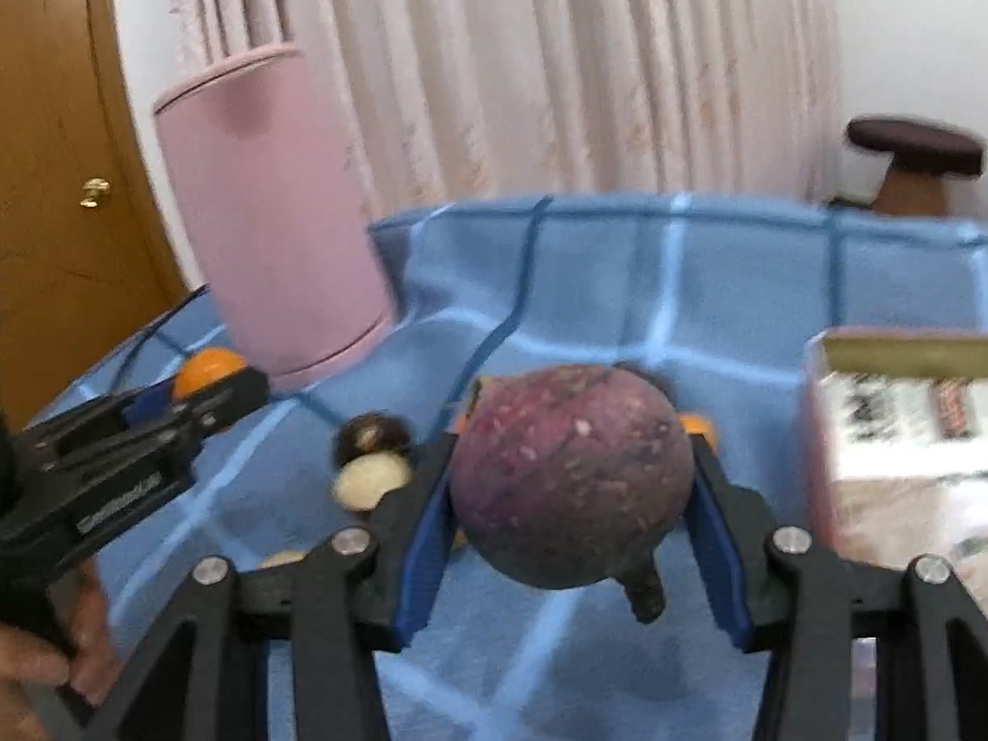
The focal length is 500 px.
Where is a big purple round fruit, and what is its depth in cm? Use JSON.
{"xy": [571, 476], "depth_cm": 8.2}
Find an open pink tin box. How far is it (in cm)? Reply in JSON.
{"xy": [949, 340], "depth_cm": 19.3}
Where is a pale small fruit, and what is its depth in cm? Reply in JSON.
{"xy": [368, 484], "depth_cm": 19.3}
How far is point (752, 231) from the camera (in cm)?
29.9
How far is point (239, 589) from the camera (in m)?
0.061
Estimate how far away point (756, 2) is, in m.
1.568
